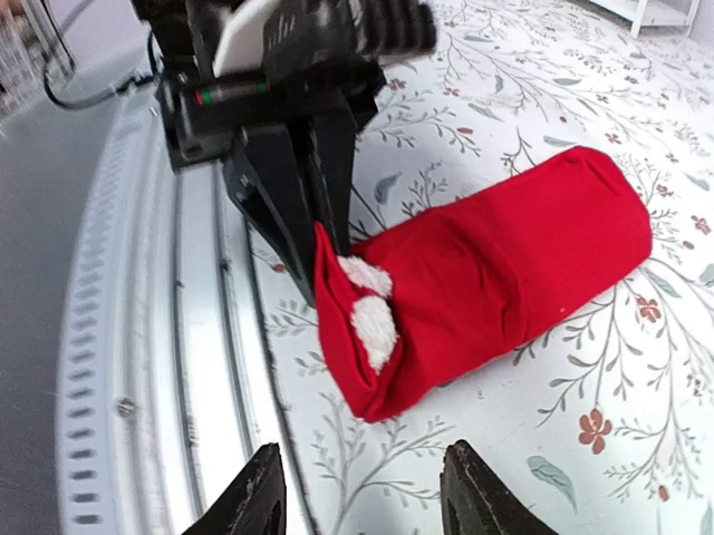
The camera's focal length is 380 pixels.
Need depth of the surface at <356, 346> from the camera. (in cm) 13.2 cm
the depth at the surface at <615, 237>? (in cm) 17.0 cm
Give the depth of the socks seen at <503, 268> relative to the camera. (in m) 0.164 m
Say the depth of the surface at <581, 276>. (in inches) 6.3 in
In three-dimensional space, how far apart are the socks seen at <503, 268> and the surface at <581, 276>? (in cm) 4.2 cm
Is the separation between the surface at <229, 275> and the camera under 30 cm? yes
